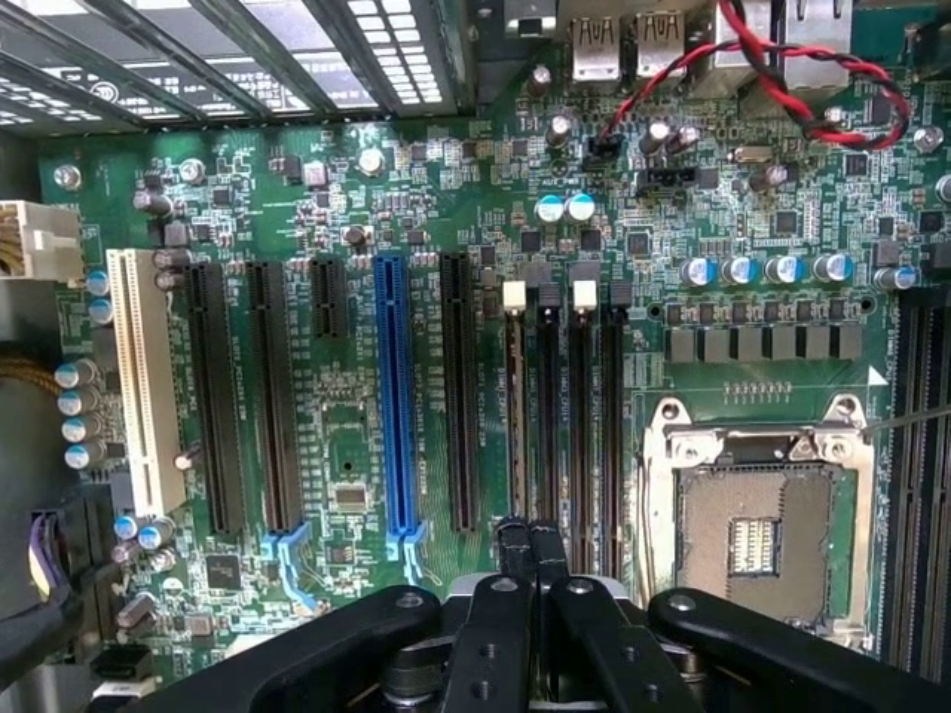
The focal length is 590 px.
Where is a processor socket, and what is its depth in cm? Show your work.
Position in the image: (767, 520)
Opposite edges: (633, 506), (872, 513)
Apparent size = sqrt((872 - 633)**2 + (513 - 506)**2) = 239 px
Actual size ~ 7.8 cm
Depth = focal length * actual size / apparent size = 590 * 7.8 / 239 = 19.3 cm
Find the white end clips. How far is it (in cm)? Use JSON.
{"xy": [514, 293], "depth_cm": 16.9}
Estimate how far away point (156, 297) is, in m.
0.185
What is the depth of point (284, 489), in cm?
19.0
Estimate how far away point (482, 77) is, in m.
0.176
